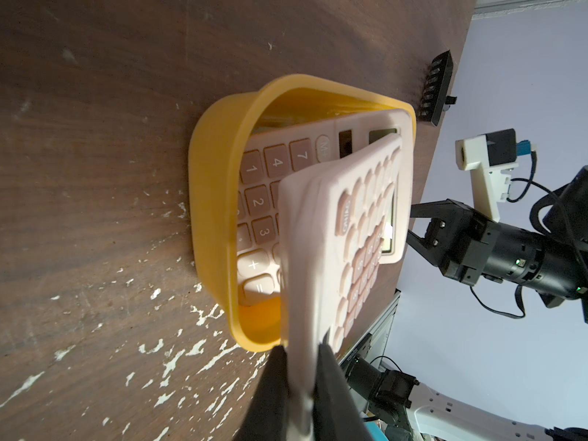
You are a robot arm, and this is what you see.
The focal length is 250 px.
Find the distance between the spot at pixel (335, 232) and the camera. Approximately 80mm
Measure the spot at pixel (335, 232) to the spot at pixel (281, 59), straight line. Approximately 161mm
What's the z-distance of the spot at pixel (281, 59) from the camera? Approximately 187mm
